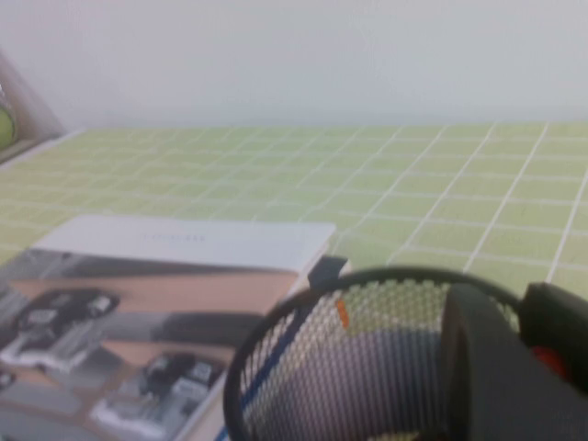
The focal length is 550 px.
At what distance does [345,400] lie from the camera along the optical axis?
0.209 meters

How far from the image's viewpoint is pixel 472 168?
19.58 inches

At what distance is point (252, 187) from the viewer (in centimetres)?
55.4

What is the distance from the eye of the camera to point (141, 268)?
1.020ft

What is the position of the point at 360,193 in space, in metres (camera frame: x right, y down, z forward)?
(0.067, -0.030, 0.499)

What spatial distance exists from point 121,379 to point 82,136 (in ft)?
2.414

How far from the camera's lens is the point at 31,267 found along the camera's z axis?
1.127 feet

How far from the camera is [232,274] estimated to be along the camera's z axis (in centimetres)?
28.3

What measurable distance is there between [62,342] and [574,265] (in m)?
0.294

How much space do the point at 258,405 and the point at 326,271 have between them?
0.489 feet

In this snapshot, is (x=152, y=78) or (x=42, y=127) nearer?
(x=152, y=78)

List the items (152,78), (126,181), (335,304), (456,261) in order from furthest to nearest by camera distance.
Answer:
(152,78)
(126,181)
(456,261)
(335,304)

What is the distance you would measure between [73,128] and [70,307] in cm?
72.2

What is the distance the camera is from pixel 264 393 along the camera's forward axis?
193 millimetres

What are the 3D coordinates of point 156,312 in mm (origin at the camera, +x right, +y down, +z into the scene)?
(-62, 42, 267)

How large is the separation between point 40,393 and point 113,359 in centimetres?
3.1

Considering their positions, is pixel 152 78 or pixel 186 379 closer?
pixel 186 379

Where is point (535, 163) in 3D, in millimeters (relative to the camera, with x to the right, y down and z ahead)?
(213, -55, 480)

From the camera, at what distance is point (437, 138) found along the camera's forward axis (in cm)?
57.4

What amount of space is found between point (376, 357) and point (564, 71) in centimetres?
41.7

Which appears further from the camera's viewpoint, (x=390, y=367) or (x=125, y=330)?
(x=125, y=330)

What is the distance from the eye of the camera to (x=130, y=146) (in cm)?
77.3

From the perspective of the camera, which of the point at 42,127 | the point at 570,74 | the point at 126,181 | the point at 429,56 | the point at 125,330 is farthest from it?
the point at 42,127
